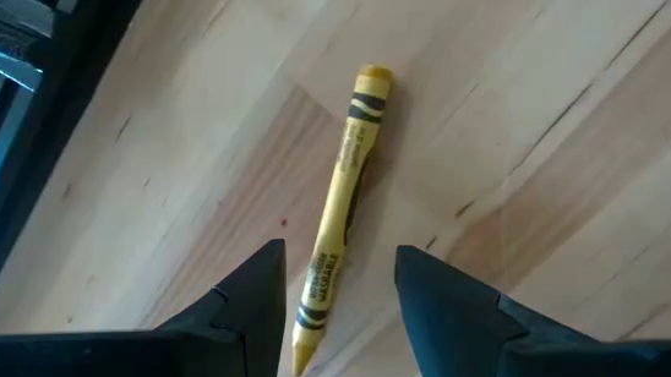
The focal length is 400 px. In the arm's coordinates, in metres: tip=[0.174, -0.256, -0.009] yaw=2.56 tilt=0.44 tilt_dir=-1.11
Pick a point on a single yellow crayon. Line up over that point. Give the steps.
Single yellow crayon: pixel (337, 203)
Spot straight below the gripper: (356, 255)
Error right in the image ~ -0.004 m
Error up in the image ~ 0.015 m
Image right, in the arm's axes = (cos(yaw), sin(yaw)) = (cos(2.56), sin(2.56)) = (-0.836, 0.549)
Image up, in the arm's axes = (-sin(yaw), cos(yaw)) = (-0.549, -0.836)
Move = error right * image right + error up * image up = -0.004 * (-0.836, 0.549) + 0.015 * (-0.549, -0.836) = (-0.005, -0.015) m
Target = tip + move = (0.174, -0.256) + (-0.005, -0.015) = (0.169, -0.271) m
Length of the move = sqrt((-0.005)**2 + (-0.015)**2) = 0.016 m
Lined up already (within 0.02 m)? 0.016 < 0.02, so yes
